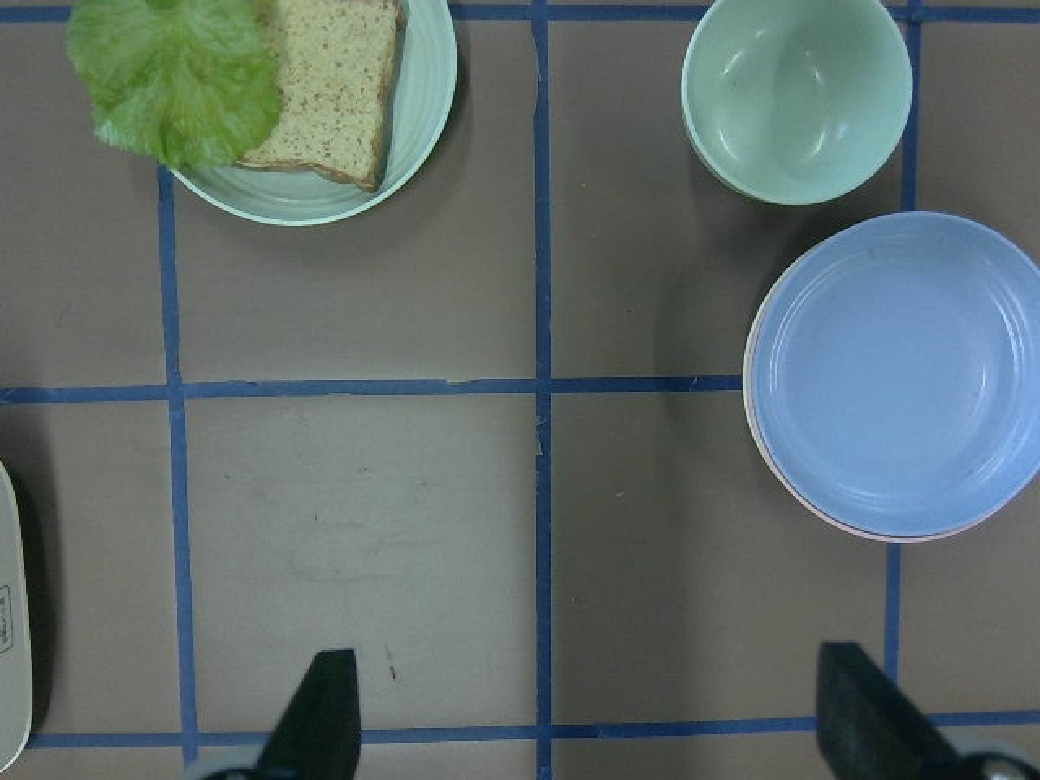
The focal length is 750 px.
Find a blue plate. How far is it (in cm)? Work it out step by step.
Pixel: (894, 353)
Edges: (891, 215), (891, 540)
Apparent span = 540 - 215 = 325 px
True span ≈ 20.4 cm
Depth = focal length × true span / apparent span = 750 × 20.4 / 325 = 47.1 cm
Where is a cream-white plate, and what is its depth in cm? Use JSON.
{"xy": [262, 195], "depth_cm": 47.8}
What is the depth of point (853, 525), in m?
0.481
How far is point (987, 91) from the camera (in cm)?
49.7
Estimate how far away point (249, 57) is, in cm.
44.6
